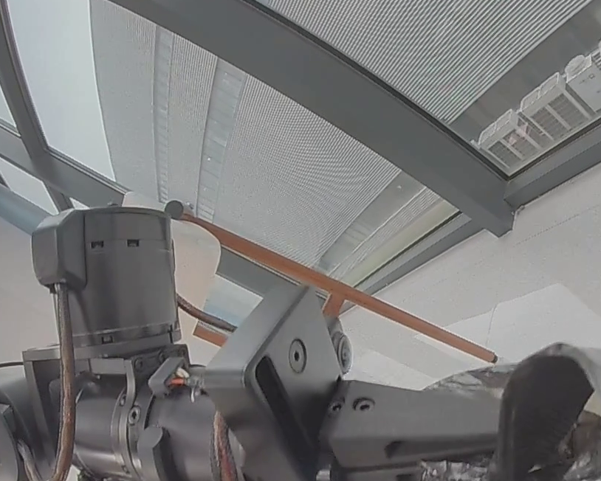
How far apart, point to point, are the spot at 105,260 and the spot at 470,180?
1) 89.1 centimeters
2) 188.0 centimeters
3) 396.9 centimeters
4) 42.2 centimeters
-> 1)
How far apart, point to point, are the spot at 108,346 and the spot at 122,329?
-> 0.9 centimeters
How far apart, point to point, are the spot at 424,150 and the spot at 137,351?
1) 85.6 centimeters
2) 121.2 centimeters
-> 1)
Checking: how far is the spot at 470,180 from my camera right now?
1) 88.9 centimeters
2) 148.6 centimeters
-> 1)
